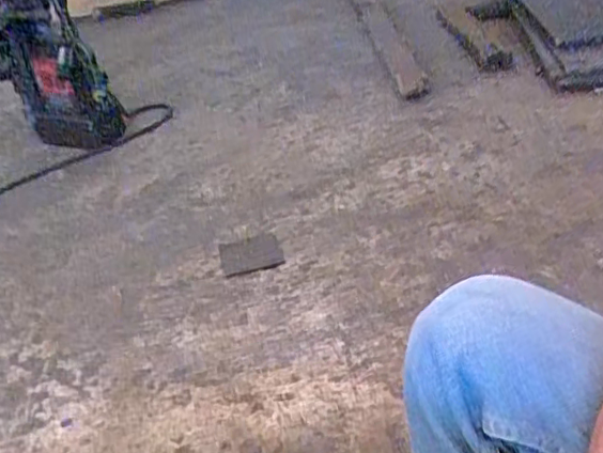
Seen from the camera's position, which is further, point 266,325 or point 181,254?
point 181,254

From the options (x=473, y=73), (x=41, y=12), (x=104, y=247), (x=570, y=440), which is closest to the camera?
(x=570, y=440)

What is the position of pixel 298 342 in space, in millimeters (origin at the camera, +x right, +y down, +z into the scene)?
(-4, 187, 1011)

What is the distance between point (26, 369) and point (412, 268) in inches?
26.85

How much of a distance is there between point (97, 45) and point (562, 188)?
1053mm

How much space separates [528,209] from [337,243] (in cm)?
40.8

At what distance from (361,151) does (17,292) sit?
82.9 centimetres

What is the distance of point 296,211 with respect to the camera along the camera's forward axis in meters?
1.318

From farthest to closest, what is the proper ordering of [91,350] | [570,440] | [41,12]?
[41,12], [91,350], [570,440]

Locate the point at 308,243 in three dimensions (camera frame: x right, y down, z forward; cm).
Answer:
(1.4, 3.3, 122.9)

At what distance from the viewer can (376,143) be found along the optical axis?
1.563 meters

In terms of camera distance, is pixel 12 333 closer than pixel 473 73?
Yes

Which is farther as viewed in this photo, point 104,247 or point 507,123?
point 507,123

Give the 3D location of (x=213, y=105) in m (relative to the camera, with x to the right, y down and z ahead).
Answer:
(-0.279, -0.383, 1.979)

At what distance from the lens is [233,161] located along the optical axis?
147.1 centimetres

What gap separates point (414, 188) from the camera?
4.548 feet

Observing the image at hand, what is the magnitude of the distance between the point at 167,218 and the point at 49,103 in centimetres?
46.9

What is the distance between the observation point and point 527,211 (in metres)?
1.286

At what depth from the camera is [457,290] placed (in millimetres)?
453

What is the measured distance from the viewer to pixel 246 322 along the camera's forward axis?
3.468 feet

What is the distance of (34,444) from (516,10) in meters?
1.980

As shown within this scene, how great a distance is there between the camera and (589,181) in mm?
1377

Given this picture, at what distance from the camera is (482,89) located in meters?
1.814
